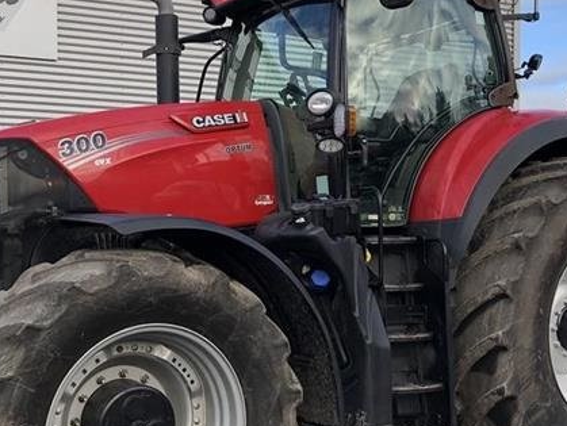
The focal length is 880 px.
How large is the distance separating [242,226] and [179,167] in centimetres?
42

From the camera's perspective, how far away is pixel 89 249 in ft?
11.1

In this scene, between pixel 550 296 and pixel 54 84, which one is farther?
pixel 54 84

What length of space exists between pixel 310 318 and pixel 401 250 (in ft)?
2.51

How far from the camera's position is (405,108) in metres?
4.41

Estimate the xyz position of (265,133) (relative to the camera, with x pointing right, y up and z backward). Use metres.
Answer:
(-0.08, 0.37, -4.12)

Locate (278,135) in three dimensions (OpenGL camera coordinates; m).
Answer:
(-0.03, 0.36, -4.11)

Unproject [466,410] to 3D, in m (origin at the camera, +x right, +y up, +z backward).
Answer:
(0.82, -0.89, -3.97)

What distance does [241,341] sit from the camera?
3.28 metres

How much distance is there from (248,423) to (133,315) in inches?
25.5

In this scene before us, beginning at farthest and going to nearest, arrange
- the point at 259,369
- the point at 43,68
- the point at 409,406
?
the point at 43,68 > the point at 409,406 > the point at 259,369

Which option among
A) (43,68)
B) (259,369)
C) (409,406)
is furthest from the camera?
(43,68)

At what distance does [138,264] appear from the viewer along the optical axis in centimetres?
312

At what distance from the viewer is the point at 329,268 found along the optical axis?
3757 mm

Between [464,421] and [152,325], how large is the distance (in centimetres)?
163

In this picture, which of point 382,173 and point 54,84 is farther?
point 54,84

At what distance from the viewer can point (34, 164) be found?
3.53 meters

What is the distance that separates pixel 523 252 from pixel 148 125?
179 centimetres

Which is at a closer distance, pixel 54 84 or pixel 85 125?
pixel 85 125

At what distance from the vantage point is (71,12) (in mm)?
8097

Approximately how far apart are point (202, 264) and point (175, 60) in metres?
2.14

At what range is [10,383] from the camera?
2808 millimetres

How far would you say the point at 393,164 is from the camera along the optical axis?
4337 millimetres
